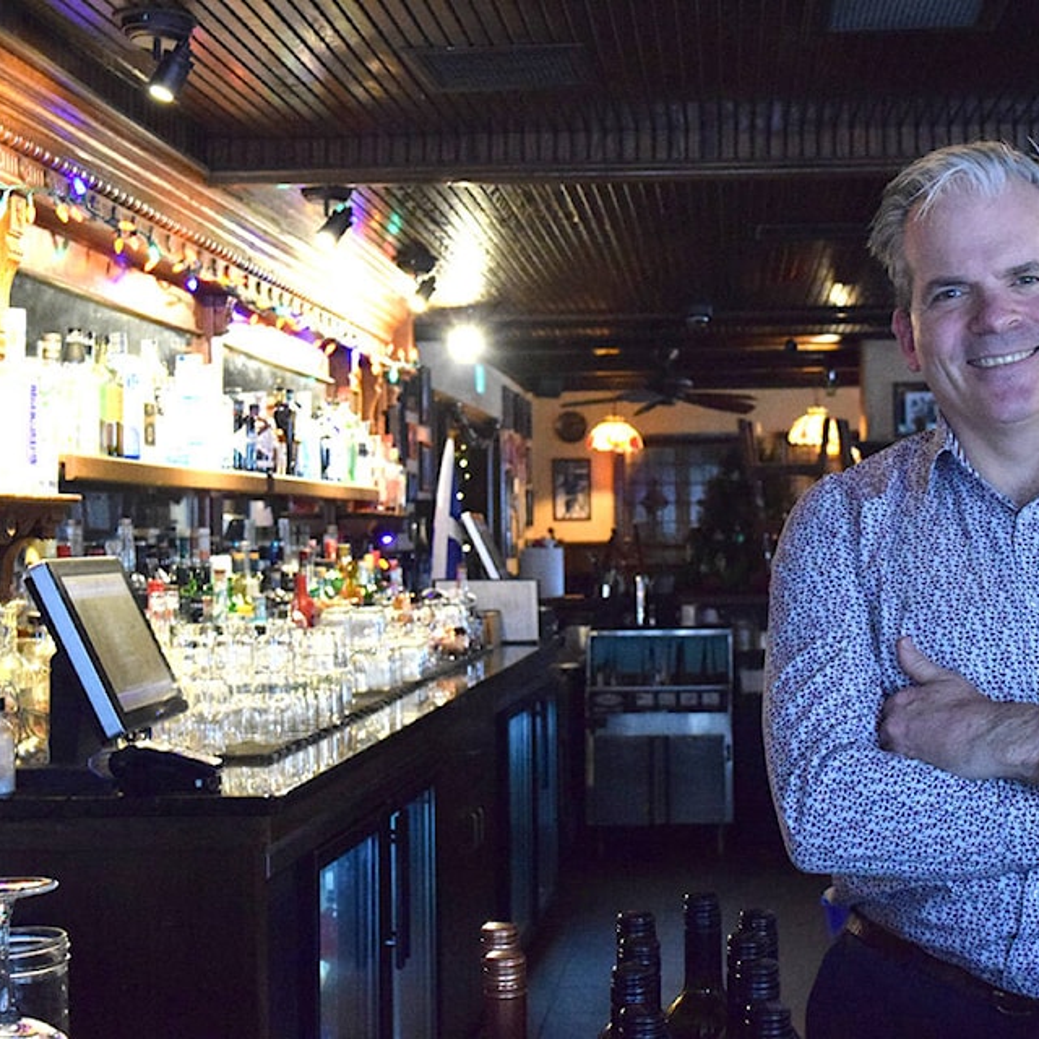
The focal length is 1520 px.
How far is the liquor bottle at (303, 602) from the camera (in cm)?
521.5
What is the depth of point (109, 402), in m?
4.121
